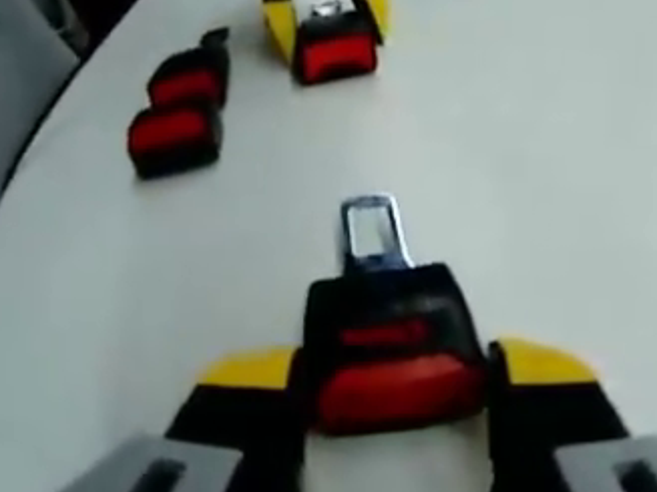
Q1. Seen from the camera, which is farther off, pixel (481, 115) or pixel (579, 312)?
A1. pixel (481, 115)

Q2. Looking at this photo, what's the depth of pixel (404, 288), in cm? Just the number.
A2. 12.2

Q3. Depth of pixel (585, 173) from the viewer, in cm? Just the number.
A3. 16.8

Q4. Pixel (274, 195) is how far from the camera, in cm? Just the number.
A4. 19.8

